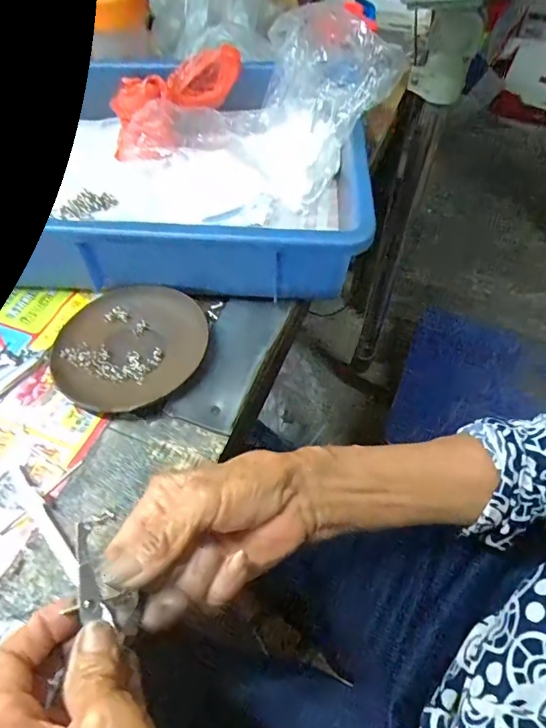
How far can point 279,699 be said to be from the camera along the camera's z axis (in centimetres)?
31.5

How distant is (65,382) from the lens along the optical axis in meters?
0.336

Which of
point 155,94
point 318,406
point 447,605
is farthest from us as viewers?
point 318,406

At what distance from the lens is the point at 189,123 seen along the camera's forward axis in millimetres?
505

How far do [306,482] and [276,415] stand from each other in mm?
851

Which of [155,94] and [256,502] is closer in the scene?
[256,502]

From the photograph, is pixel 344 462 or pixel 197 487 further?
pixel 344 462

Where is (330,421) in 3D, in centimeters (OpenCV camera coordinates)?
(14.1, 14.0, 115.1)

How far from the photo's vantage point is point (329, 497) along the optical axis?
0.826 ft

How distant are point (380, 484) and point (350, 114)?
11.47 inches

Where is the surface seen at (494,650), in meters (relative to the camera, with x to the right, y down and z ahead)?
(0.123, 0.160, 0.263)

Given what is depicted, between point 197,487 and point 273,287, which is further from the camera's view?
point 273,287

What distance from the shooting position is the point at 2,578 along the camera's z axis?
270 mm

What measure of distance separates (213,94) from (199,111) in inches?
1.15

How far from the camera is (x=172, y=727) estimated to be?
296 mm

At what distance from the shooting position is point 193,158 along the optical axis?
0.468m

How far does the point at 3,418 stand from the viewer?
0.335m

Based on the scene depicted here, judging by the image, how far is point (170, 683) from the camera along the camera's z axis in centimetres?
31.1

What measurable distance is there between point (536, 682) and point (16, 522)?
0.297 metres

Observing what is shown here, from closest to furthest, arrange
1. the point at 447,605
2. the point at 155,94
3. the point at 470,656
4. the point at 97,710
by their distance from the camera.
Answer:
the point at 97,710 → the point at 470,656 → the point at 447,605 → the point at 155,94

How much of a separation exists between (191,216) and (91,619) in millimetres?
359

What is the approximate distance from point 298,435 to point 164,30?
805 mm

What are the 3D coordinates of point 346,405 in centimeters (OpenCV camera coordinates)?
(18.8, 10.7, 120.2)
